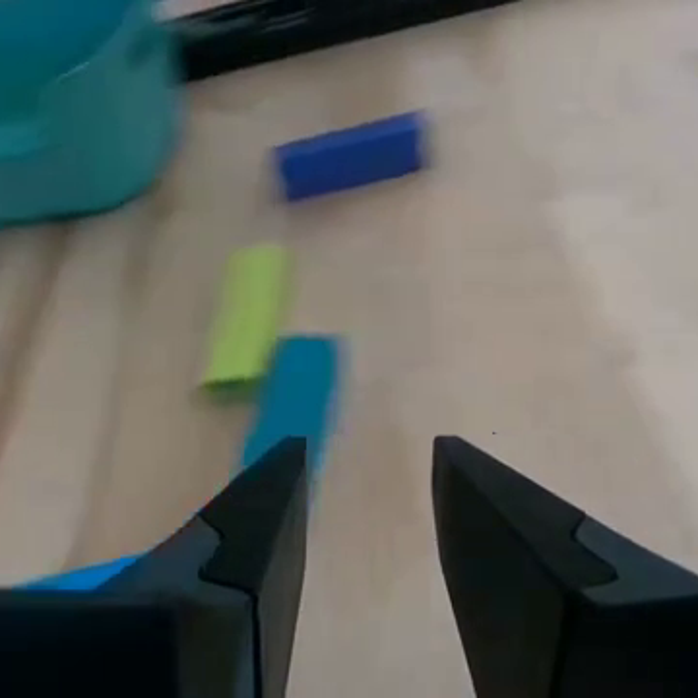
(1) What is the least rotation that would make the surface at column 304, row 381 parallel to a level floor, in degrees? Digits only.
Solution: 4
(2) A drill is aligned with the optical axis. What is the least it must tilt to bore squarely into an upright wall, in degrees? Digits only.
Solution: 48
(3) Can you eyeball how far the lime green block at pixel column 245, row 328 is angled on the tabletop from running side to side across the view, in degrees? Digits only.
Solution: 87
